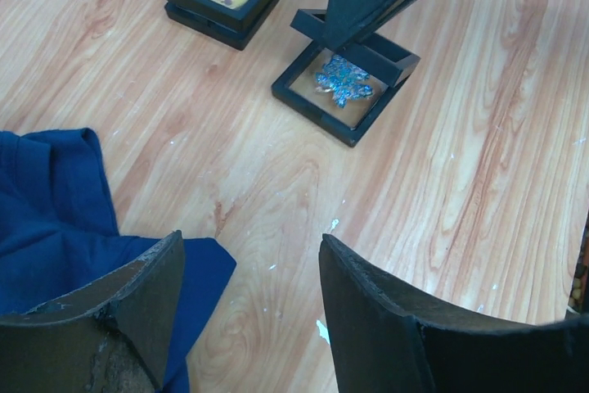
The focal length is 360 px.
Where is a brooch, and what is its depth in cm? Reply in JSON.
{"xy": [341, 77], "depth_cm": 24.8}
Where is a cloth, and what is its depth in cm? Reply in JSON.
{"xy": [11, 237], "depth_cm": 15.5}
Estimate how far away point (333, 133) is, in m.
0.233
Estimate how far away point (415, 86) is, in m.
0.247
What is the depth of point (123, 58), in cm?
26.2
